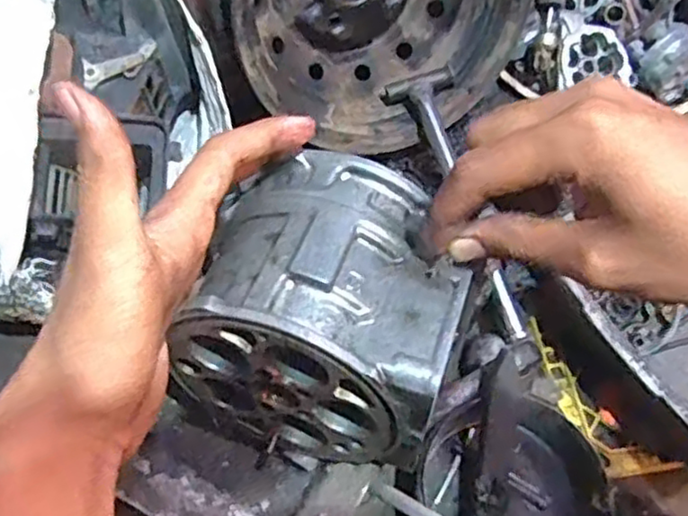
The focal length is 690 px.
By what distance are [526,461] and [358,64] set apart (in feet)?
1.78

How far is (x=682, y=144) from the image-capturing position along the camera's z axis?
242 mm

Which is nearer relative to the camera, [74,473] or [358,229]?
[74,473]

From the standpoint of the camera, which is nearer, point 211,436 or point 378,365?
point 378,365

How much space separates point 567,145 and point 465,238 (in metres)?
0.06

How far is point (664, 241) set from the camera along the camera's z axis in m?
0.24

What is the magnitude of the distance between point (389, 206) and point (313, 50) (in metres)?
0.62

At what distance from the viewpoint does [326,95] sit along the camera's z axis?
86.3 cm

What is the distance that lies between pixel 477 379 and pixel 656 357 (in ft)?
0.78

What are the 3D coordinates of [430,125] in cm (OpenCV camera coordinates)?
(10.7, -16.4, 85.0)

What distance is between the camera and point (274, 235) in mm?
304

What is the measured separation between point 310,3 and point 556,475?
623 mm

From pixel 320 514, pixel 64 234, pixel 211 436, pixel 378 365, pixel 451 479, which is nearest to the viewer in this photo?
pixel 378 365

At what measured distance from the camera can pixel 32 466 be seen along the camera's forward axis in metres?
0.23

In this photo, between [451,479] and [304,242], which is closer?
[304,242]

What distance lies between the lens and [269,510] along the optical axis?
35.6 centimetres

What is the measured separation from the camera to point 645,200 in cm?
24.1

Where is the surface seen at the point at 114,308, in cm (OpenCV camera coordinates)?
(-7.4, 1.6, 22.3)

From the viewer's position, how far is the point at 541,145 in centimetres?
25.0

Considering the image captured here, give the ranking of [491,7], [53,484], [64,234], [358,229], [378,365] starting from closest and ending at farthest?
1. [53,484]
2. [378,365]
3. [358,229]
4. [64,234]
5. [491,7]

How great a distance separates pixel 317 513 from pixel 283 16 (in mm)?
665

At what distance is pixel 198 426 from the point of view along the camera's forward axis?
38.3cm

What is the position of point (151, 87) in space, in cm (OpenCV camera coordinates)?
(-21.6, -19.1, 77.3)
